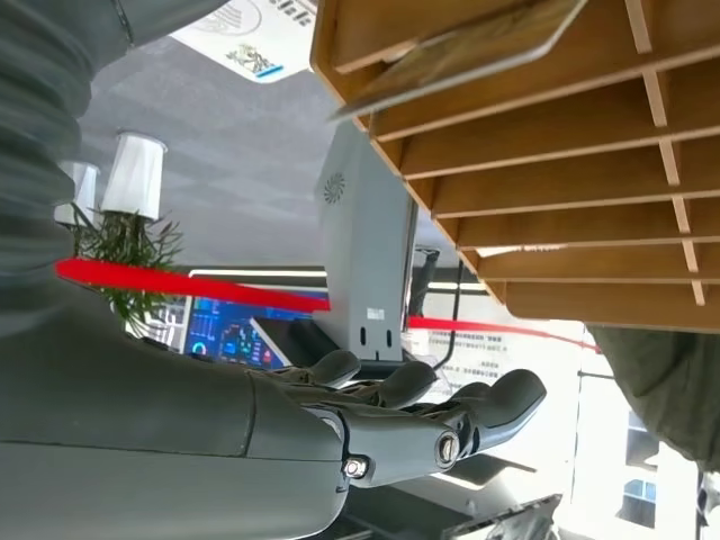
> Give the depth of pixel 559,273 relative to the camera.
approximately 22.3 cm
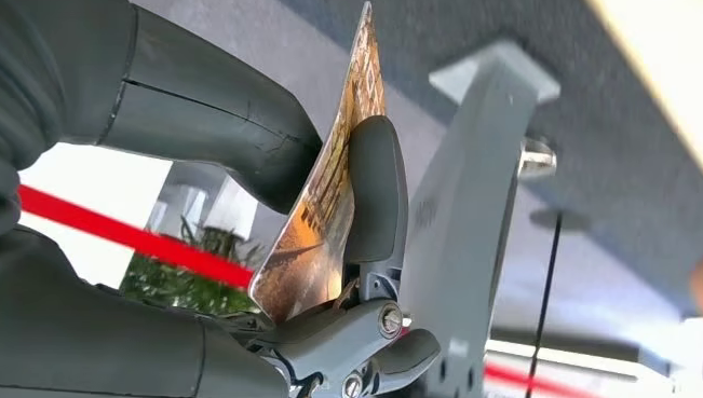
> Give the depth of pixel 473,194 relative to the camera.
approximately 131.8 cm
